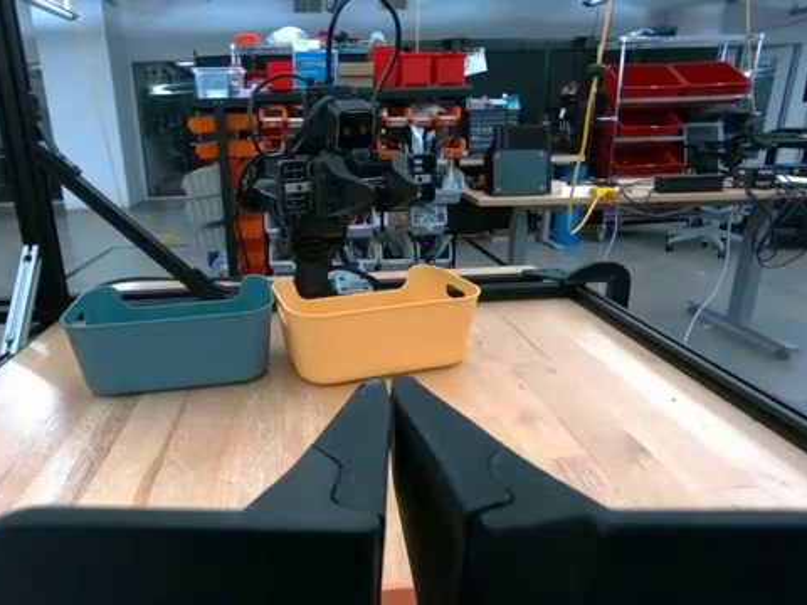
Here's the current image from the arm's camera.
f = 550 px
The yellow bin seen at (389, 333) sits 43.6 cm from the gripper's fingertips.
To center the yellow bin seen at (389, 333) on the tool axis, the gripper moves 4.6 cm to the right and 16.2 cm down.
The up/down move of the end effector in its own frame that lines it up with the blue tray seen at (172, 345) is 16.2 cm down.
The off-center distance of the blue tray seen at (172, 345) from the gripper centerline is 16.2 cm to the left.
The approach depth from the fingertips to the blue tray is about 37.4 cm.
